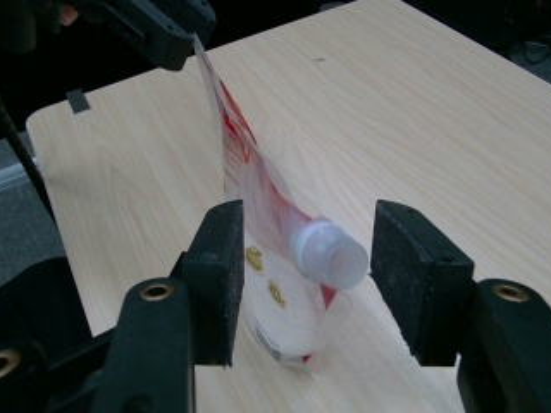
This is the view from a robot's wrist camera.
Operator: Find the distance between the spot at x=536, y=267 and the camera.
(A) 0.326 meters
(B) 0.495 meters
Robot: A
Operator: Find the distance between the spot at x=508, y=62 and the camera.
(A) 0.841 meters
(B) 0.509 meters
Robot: B
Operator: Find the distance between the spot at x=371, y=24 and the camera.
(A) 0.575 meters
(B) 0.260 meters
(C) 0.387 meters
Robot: A
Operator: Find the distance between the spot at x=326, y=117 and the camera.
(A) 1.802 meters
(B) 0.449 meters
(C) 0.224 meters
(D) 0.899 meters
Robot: B
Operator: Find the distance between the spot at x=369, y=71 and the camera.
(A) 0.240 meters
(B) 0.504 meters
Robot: B
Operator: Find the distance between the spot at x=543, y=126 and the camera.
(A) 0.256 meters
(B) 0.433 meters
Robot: B
